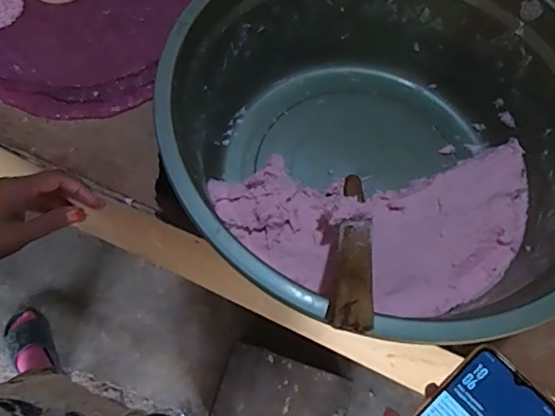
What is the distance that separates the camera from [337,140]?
0.617 m

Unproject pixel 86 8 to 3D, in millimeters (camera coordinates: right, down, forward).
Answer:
(-259, -273, 650)

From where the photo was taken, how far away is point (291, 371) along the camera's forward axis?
4.213 feet

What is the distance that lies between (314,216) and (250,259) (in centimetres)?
14.9

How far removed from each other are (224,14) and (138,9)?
0.726ft

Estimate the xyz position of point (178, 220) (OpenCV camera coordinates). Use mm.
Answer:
(-110, 12, 554)

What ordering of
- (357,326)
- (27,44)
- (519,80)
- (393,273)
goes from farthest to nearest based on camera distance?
(27,44) → (519,80) → (393,273) → (357,326)

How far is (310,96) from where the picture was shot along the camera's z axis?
0.630 meters

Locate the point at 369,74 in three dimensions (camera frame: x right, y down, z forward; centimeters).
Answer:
(12.1, -17.9, 64.9)

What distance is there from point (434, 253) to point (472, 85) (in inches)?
9.45

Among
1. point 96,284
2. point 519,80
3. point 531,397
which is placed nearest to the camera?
point 531,397

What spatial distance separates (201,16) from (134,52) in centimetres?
19.5

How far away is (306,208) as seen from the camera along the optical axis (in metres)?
0.502

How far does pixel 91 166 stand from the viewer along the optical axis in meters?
0.563

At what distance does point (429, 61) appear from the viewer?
62.6cm

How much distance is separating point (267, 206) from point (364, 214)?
99 millimetres

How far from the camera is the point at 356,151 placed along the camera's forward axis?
0.612 meters

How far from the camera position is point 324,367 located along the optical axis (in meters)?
1.296

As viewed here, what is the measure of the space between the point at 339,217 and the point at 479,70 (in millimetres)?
293

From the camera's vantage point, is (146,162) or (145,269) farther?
(145,269)

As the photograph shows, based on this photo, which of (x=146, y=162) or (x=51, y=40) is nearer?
(x=146, y=162)

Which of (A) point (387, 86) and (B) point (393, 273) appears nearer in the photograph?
(B) point (393, 273)

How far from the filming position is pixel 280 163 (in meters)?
0.530
